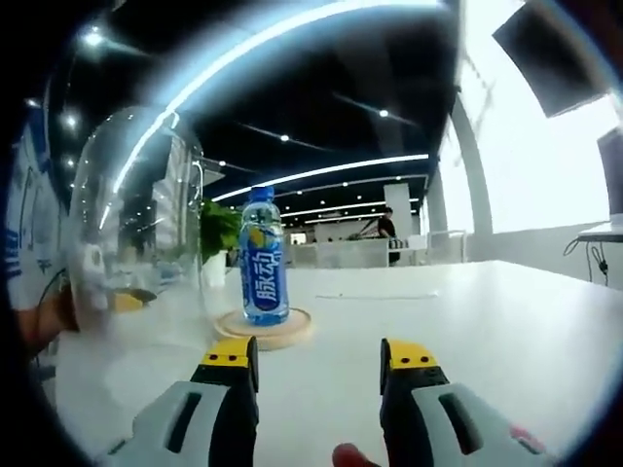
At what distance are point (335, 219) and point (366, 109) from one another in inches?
106.07

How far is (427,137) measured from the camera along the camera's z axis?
312.1 centimetres

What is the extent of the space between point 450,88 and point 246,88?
266.2cm

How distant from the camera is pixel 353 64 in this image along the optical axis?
174.8 cm

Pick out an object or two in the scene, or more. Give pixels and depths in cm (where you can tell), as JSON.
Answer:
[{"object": "plant", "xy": [220, 230], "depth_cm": 60.9}, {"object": "dome", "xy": [136, 224]}, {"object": "bottle", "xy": [263, 258], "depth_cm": 27.7}]

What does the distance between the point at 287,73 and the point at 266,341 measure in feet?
8.741

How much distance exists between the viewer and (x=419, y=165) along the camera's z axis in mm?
4207

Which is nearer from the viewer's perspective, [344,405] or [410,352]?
[410,352]

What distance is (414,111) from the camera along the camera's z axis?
249.9 centimetres

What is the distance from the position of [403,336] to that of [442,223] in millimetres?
4258

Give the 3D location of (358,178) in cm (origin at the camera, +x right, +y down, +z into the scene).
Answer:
(91.2, -145.7, 471.3)

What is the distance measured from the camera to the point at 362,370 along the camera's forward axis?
173 millimetres

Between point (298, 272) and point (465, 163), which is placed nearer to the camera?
point (298, 272)

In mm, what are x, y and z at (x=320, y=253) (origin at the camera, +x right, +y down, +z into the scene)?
(3, 86, 1309)

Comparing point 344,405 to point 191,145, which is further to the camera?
point 191,145

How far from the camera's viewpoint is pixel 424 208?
4940 millimetres

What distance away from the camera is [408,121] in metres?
2.744

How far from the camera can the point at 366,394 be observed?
0.132 meters
